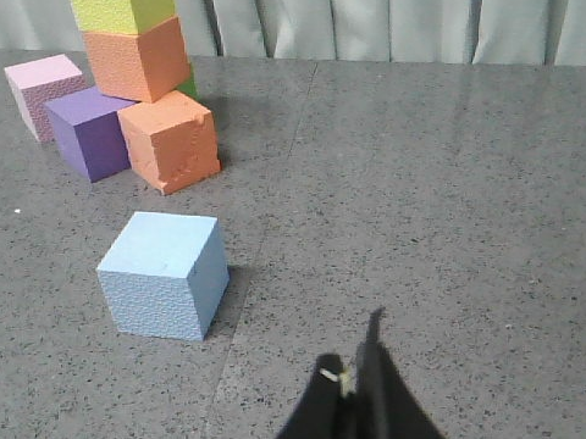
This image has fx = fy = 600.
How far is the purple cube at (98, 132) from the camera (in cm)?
54.7
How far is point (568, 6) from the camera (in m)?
0.701
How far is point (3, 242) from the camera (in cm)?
48.9
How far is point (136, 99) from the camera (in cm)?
54.6
